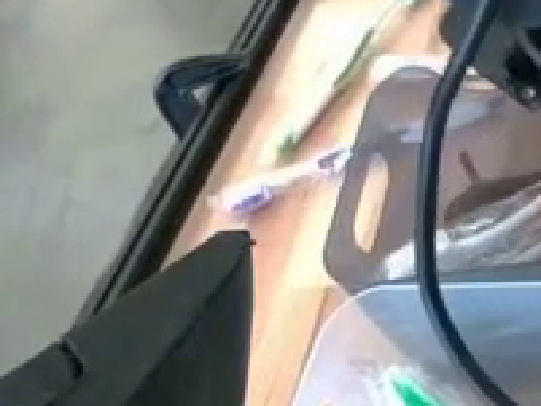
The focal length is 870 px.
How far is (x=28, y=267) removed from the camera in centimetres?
232.6

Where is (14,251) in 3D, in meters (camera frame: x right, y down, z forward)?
(-0.675, 0.123, 2.411)

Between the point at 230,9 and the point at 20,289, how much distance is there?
1114mm

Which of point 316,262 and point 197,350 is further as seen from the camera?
point 316,262

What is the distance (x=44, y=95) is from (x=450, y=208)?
107.71 inches

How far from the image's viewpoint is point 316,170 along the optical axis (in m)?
0.534

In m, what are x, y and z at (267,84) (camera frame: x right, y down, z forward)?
(-0.001, -0.088, 0.644)

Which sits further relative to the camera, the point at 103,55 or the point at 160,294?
the point at 103,55

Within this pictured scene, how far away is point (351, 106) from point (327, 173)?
2.59 inches

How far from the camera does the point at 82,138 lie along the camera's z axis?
2.677 metres

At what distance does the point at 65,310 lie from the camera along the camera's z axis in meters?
2.109

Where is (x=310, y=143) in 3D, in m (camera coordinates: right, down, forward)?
(0.027, -0.039, 0.566)

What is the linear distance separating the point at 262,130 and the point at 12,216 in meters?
2.075

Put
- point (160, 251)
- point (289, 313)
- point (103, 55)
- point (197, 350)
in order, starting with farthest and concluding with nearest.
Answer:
point (103, 55), point (160, 251), point (289, 313), point (197, 350)

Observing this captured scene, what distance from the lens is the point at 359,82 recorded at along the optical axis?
1.939 feet

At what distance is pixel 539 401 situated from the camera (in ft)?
1.154

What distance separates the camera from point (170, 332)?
0.263 feet

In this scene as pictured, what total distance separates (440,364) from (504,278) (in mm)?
64

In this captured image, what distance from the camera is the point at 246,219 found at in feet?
1.783

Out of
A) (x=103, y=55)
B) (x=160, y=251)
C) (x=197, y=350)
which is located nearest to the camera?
(x=197, y=350)

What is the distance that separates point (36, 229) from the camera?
2.435 meters

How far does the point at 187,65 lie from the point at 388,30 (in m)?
0.152
